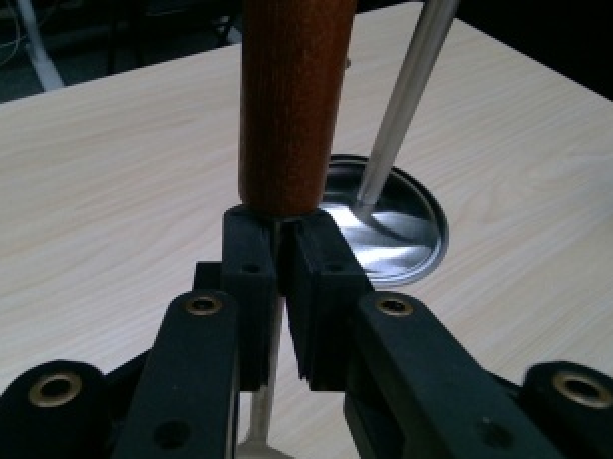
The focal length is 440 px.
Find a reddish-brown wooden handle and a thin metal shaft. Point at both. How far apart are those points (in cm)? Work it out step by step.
Reddish-brown wooden handle: at (295, 29), depth ≈ 7.4 cm
Thin metal shaft: at (393, 137), depth ≈ 30.8 cm
Gap in the image plane ≈ 10.4 cm
Depth gap = 30.8 - 7.4 = 23.4 cm
Total distance = sqrt(gap in the image plane^2 + depth gap^2) = sqrt(10.4^2 + 23.4^2) = 25.6 cm
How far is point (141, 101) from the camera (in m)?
0.459
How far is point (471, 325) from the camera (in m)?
0.313
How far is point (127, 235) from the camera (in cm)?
34.6
